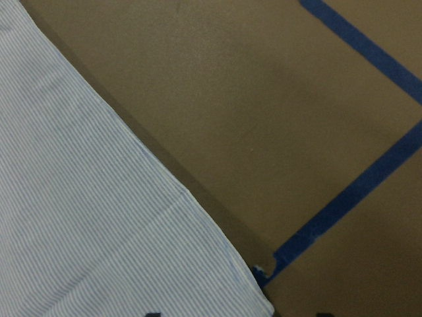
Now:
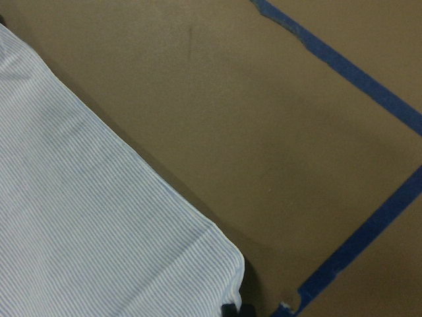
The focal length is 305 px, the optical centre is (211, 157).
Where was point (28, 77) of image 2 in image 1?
[10, 28]
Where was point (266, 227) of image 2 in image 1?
[245, 189]
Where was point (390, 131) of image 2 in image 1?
[379, 92]
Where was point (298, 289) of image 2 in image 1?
[274, 253]
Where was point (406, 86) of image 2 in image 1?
[399, 46]
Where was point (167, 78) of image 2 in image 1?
[152, 33]
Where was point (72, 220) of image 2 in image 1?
[44, 177]
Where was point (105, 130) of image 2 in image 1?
[84, 85]
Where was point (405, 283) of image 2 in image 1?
[386, 250]
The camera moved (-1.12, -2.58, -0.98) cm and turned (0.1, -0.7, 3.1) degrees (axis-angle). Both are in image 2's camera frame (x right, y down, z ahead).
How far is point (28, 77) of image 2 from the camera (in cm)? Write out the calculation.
In image 1: (10, 28)
Lens distortion: small
With the camera's turn undone = (10, 28) rotated by (-0.1, 0.7, -3.1) degrees = (9, 41)
Parallax in y = 41 - 77 = -36 px
Pixels from centre = 41 - 157 = -116 px
Depth = (focal length * move down - pixels from centre * move ahead) / parallax = (305 * (-2.58) - (-116) * (-0.98)) / (-36) = (-786.9 - 113.68) / (-36) = -900.58 / (-36) = 25.0 cm
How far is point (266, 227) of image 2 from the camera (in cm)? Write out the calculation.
In image 1: (245, 189)
Lens distortion: small
With the camera's turn undone = (245, 189) rotated by (-0.1, 0.7, -3.1) degrees = (250, 188)
Parallax in y = 188 - 227 = -39 px
Pixels from centre = 188 - 157 = 31 px
Depth = (focal length * move down - pixels from centre * move ahead) / parallax = (305 * (-2.58) - 31 * (-0.98)) / (-39) = (-786.9 - (-30.38)) / (-39) = -756.52 / (-39) = 19.4 cm
